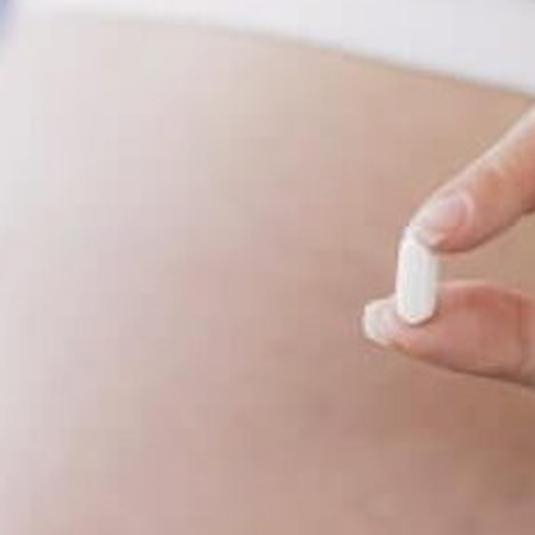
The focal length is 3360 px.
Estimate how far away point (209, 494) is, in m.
0.789
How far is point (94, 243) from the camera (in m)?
0.821
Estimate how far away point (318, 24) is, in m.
0.810
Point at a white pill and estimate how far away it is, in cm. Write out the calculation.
Pixel: (414, 280)
Endpoints: (410, 234), (414, 323)
Size in pixels = sqrt((414 - 410)**2 + (323 - 234)**2) = 89 px
True size ~ 1.7 cm
Distance = focal length * true size / size in pixels = 3360 * 1.7 / 89 = 64.2 cm
